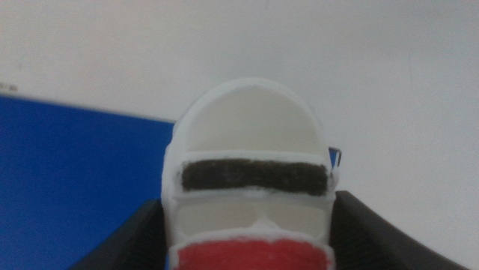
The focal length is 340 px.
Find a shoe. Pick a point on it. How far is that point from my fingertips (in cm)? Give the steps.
Where the fingertips would meet: at (250, 223), depth ≈ 11.9 cm
Shoe: at (251, 187), depth ≈ 8.7 cm
Forward = object depth - fingertip depth = 8.7 - 11.9 = -3.2 cm
Right of the fingertips ≈ -0.1 cm
Down from the fingertips ≈ -1.8 cm
Total distance = √(forward² + right² + down²) = √((-3.2)² + (-0.1)² + (-1.8)²) = 3.7 cm
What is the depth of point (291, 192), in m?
0.089
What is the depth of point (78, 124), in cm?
19.8
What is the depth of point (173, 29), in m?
0.210
